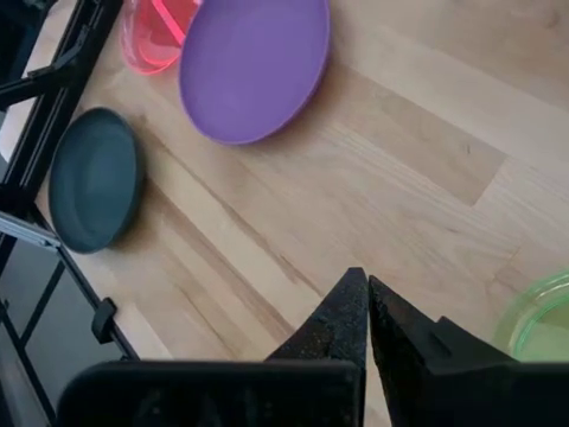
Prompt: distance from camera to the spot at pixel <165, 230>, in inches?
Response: About 19.0 inches.

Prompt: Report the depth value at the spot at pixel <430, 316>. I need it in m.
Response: About 0.300 metres.

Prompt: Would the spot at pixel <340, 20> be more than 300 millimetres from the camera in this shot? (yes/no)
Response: Yes.

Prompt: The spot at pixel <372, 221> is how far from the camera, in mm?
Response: About 335 millimetres.

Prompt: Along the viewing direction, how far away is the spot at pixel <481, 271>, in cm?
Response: About 28.1 centimetres.

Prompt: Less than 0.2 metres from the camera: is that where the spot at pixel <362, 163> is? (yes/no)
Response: No.

